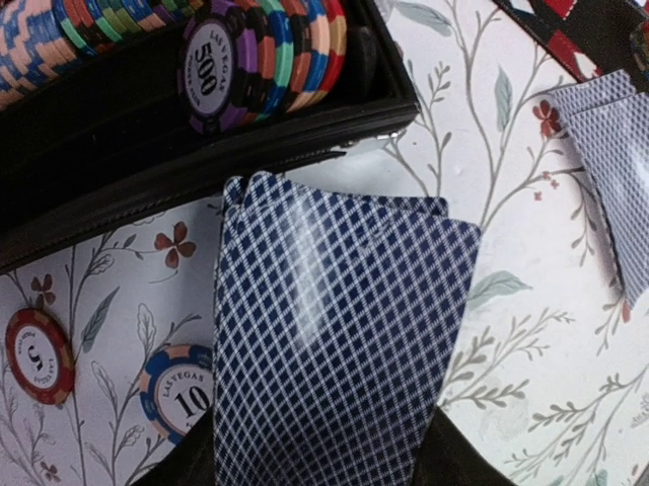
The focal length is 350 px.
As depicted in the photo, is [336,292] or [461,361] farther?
[461,361]

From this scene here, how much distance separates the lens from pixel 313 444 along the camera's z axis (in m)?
0.067

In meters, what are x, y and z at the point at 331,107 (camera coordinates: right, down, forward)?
(0.002, -0.034, 0.085)

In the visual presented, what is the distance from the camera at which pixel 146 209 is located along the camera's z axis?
9.7 cm

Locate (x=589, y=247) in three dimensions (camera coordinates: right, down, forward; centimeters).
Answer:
(10.7, 0.4, 11.0)

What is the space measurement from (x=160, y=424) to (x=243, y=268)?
0.267 ft

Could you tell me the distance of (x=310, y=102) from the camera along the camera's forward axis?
0.085m

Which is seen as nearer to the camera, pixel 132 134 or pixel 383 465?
pixel 383 465

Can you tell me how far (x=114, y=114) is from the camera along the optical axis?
0.323 feet

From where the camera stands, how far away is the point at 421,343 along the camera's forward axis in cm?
6.6

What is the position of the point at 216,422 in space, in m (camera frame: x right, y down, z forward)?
(-0.023, 0.041, 0.067)

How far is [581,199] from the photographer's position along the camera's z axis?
0.111m

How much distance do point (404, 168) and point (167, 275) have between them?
84mm

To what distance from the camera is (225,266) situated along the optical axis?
0.064 metres

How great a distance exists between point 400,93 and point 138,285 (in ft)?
0.323

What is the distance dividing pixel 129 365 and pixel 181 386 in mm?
21

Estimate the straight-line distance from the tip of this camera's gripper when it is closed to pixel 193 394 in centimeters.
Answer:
4.4

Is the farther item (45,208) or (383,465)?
(45,208)

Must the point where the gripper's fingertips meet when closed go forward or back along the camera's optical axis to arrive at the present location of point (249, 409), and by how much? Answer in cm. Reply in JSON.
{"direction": "back", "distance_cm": 2.7}

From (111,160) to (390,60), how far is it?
0.299ft

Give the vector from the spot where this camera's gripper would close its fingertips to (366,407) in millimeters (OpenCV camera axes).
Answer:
(9, -16, -27)

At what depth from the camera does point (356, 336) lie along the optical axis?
0.065m

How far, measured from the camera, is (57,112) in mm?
95

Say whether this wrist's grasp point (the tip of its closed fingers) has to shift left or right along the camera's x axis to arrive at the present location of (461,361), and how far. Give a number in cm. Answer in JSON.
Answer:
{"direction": "right", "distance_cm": 4.7}
